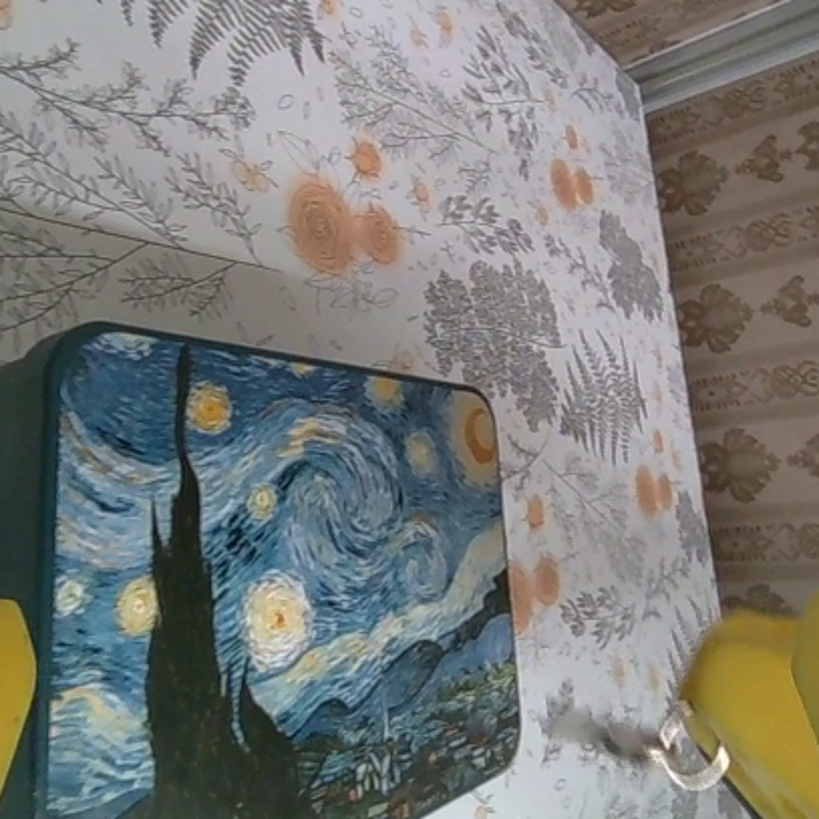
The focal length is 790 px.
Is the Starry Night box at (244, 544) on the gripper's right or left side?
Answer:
left
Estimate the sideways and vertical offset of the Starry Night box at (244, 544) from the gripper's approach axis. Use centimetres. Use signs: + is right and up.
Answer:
-3.8, -5.2
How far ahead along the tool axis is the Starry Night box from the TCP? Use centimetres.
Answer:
7.7
